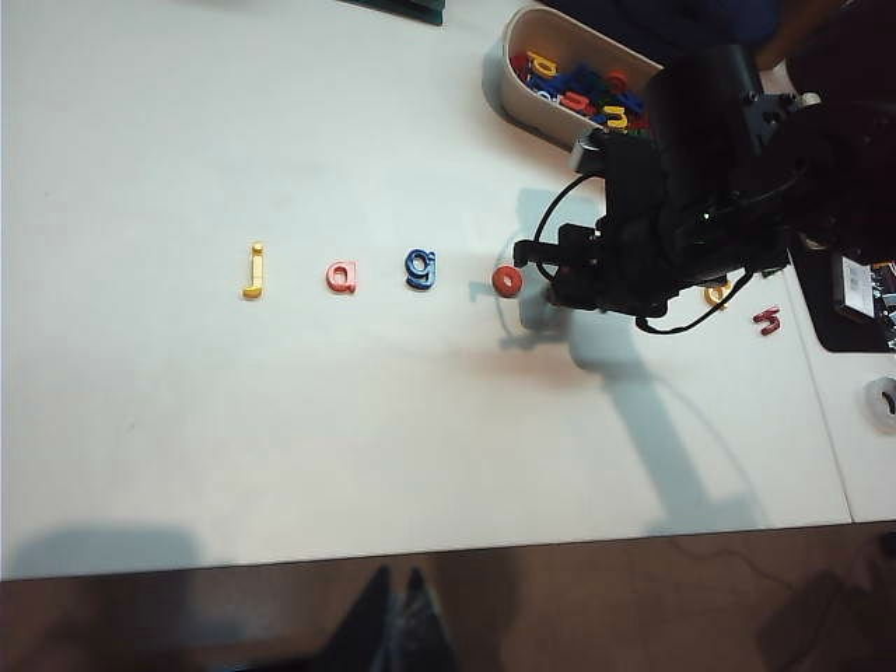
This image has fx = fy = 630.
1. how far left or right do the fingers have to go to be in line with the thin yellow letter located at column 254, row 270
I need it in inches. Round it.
Left by 5 inches
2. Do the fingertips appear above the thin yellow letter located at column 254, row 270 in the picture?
No
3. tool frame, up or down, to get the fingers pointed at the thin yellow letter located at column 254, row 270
Down
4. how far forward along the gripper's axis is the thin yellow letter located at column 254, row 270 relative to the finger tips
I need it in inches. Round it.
14 inches
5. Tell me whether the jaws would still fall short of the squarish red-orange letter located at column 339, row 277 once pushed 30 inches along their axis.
No
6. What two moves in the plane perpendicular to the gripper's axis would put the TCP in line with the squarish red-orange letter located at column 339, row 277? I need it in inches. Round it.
Left by 3 inches; down by 4 inches
